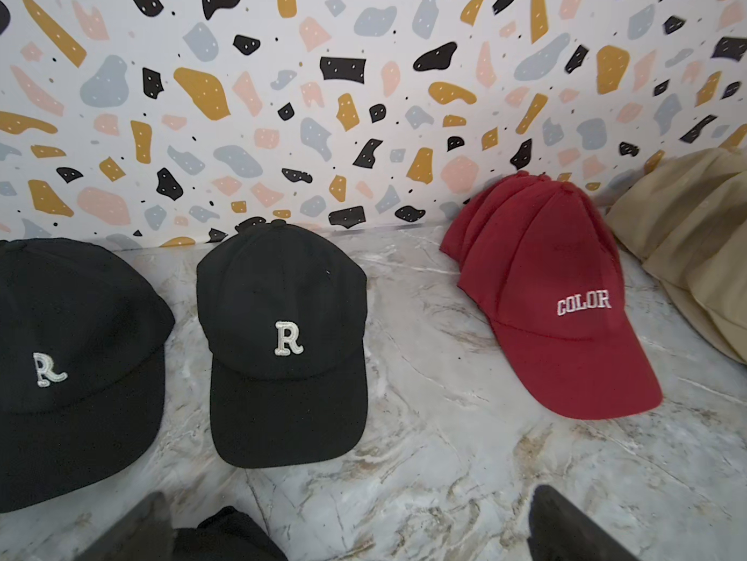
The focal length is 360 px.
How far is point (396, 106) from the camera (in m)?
0.441
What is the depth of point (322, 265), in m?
0.376
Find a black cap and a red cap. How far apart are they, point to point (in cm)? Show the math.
Black cap: at (65, 324), depth ≈ 33.0 cm
Red cap: at (541, 270), depth ≈ 38.1 cm
Offset in the image plane ≈ 46.8 cm
Depth offset = 38.1 − 33.0 = 5.1 cm
Straight-line distance = √(offset in the image plane² + depth offset²) = √(46.8² + 5.1²) = 47.1 cm
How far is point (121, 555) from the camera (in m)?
0.073
